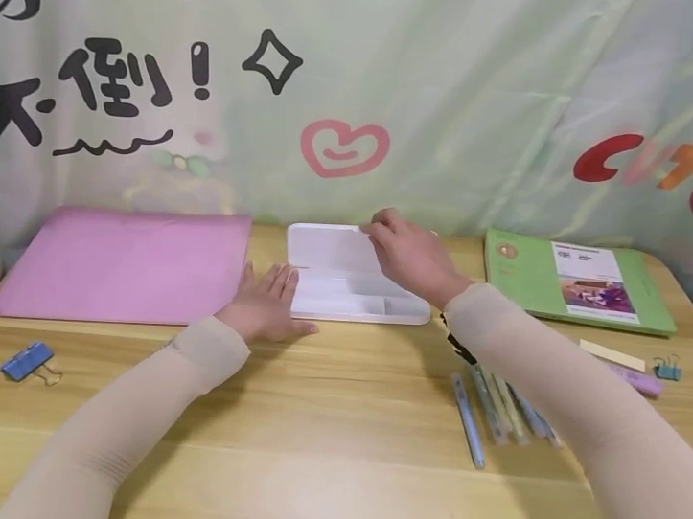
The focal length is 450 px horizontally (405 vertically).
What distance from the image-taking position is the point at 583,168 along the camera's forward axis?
0.643 m

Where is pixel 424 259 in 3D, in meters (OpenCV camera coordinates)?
(0.087, 0.000, 0.518)

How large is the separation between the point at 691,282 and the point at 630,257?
89 millimetres

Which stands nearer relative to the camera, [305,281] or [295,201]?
[305,281]

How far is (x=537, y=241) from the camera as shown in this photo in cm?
73.5

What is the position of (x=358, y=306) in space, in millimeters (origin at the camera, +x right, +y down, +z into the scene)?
(15, 73, 627)

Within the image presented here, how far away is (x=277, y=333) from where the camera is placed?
1.685ft

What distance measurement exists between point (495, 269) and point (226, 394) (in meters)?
0.426

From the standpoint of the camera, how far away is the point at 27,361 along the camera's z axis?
1.629 feet

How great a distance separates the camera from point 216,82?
21.90 inches

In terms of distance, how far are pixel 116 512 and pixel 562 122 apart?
69.6 centimetres

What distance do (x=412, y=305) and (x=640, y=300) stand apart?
31.7 cm

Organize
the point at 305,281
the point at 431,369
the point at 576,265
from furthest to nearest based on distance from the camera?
1. the point at 576,265
2. the point at 305,281
3. the point at 431,369

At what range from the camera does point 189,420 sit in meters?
0.479

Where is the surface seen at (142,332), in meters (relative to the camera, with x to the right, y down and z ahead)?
(-0.268, 0.106, 0.565)

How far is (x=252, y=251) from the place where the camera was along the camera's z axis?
0.688 metres

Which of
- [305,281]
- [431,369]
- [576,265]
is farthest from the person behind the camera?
[576,265]

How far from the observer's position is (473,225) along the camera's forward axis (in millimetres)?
737

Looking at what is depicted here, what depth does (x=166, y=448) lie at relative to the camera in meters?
0.451

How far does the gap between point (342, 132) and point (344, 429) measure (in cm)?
41.3

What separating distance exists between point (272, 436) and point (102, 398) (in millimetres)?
188

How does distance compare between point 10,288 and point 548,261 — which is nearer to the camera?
point 10,288
